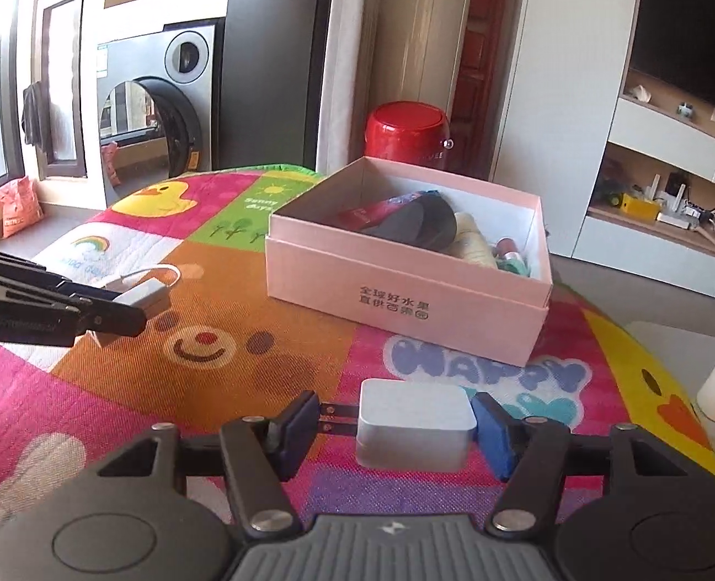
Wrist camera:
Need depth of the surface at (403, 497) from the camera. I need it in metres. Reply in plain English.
Seen from the camera, the surface at (403, 497) lies at a depth of 0.182 metres.

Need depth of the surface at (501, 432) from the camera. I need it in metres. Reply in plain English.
Seen from the camera, the surface at (501, 432) lies at a depth of 0.095 metres.

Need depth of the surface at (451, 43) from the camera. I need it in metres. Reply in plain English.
Seen from the camera, the surface at (451, 43) lies at a depth of 1.242 metres.

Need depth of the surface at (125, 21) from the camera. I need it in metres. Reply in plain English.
Seen from the camera, the surface at (125, 21) lies at a depth of 1.129 metres.

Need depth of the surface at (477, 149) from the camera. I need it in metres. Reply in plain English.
Seen from the camera, the surface at (477, 149) lies at a depth of 1.718 metres.

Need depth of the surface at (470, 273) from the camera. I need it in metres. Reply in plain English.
Seen from the camera, the surface at (470, 273) lies at a depth of 0.247 metres.

